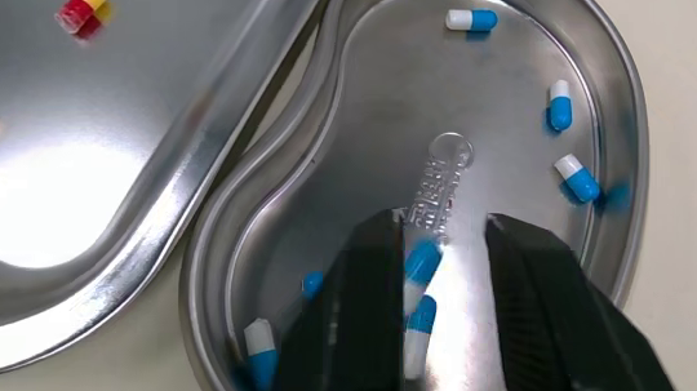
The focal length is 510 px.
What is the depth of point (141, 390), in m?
0.14
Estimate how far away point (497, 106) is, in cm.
18.8
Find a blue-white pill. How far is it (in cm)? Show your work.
Location: (576, 174)
Opposite edges: (562, 157), (594, 199)
Apparent size = sqrt((594 - 562)**2 + (199 - 157)**2) = 53 px
True size ~ 1.8 cm
Depth = focal length * true size / apparent size = 510 * 1.8 / 53 = 17.3 cm
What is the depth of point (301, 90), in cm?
15.2
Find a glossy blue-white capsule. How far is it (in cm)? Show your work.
Location: (458, 20)
Opposite edges: (445, 20), (497, 20)
Apparent size = 497 - 445 = 52 px
True size ~ 2.0 cm
Depth = focal length * true size / apparent size = 510 * 2.0 / 52 = 19.6 cm
